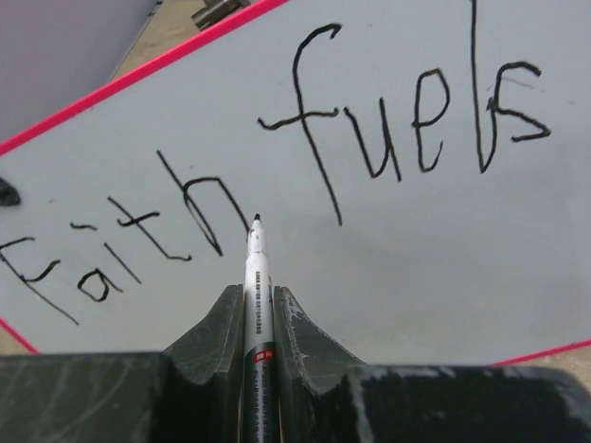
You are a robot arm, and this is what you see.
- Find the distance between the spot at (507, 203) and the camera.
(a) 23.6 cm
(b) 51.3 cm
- a
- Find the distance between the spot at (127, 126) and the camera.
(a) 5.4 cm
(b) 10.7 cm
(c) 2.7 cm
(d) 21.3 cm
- d
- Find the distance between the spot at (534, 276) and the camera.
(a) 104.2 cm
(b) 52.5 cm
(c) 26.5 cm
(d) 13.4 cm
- c
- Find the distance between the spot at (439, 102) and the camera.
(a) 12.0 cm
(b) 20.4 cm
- b
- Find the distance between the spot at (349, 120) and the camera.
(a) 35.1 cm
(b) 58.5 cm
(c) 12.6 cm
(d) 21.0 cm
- d
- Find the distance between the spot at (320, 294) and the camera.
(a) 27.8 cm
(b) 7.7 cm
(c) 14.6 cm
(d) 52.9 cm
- a
